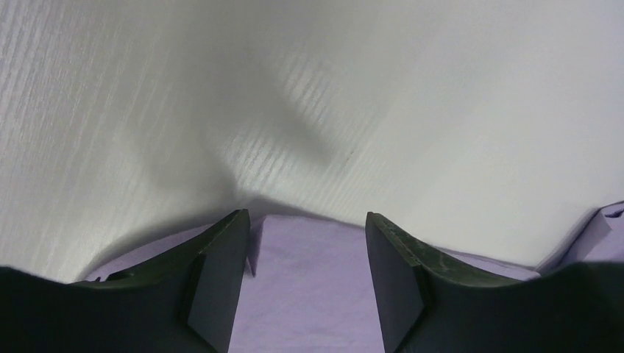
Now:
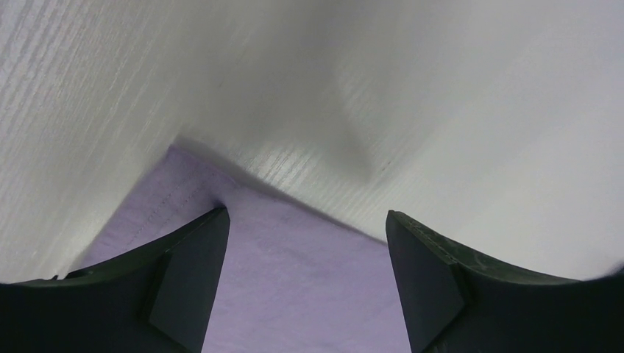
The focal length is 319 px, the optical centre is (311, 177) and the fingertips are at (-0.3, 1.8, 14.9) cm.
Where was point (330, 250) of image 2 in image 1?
[308, 241]
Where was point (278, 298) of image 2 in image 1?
[265, 293]
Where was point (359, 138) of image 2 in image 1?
[320, 132]
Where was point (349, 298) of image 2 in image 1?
[333, 283]
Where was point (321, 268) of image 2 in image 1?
[300, 259]
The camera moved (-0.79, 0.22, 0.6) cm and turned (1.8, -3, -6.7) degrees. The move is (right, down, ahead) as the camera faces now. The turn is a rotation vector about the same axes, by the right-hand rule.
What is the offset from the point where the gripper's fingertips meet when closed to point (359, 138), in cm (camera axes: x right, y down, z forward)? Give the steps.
Same point in image 1: (320, 132)
Lens distortion: small
Without the rotation = (320, 132) rotated by (-1.8, 3, 6.7) degrees = (341, 144)
Parallax in x = 341 − 359 = -18 px
Pixels from centre = 341 − 311 = 30 px
Depth = (focal length × move right − pixels from centre × move ahead) ÷ parallax = (319 × (-0.79) − 30 × 0.6) ÷ (-18) = (-252.01 − 18) ÷ (-18) = -270.01 ÷ (-18) = 15.0 cm
Right of the camera = (x − centre x) × depth ÷ focal length = (359 − 311) × 15.0 ÷ 319 = 2.3 cm
Down from the camera = (y − centre y) × depth ÷ focal length = (138 − 177) × 15.0 ÷ 319 = -1.8 cm
Offset = (right, down, depth) − fingertips = (2.3, -1.8, 15.0) − (-0.3, 1.8, 14.9) = (2.6, -3.6, 0.1) cm
Between the fingers? no
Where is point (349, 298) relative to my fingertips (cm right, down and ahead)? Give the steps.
Same point in image 1: (333, 283)
Lens distortion: small, but the point shifts too little to triangulate reliably
Estimated depth ≈ 21.5 cm
Right of the camera = (x − centre x) × depth ÷ focal length = (349 − 311) × 21.5 ÷ 319 = 2.6 cm
Down from the camera = (y − centre y) × depth ÷ focal length = (298 − 177) × 21.5 ÷ 319 = 8.2 cm
Offset = (right, down, depth) − fingertips = (2.6, 8.2, 21.5) − (-0.3, 1.8, 14.9) = (2.9, 6.4, 6.6) cm
Between the fingers? no
